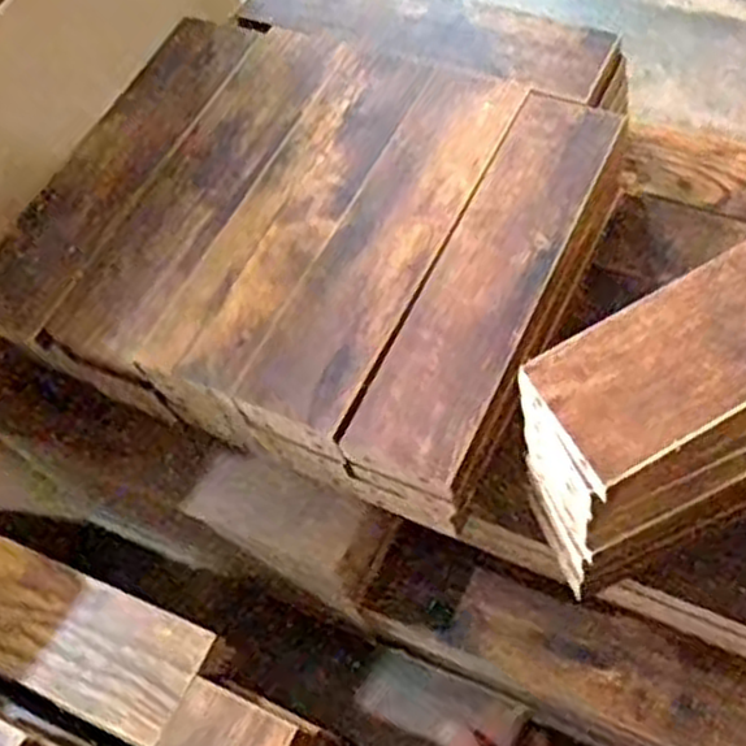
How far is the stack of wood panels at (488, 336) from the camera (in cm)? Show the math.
Endpoints: (588, 108), (385, 508)
Physical size ~ 25.2 cm
Size in pixels = sqrt((588 - 385)**2 + (508 - 108)**2) = 449 px
Focal length ~ 940 px
Depth = focal length * physical size / size in pixels = 940 * 25.2 / 449 = 52.8 cm
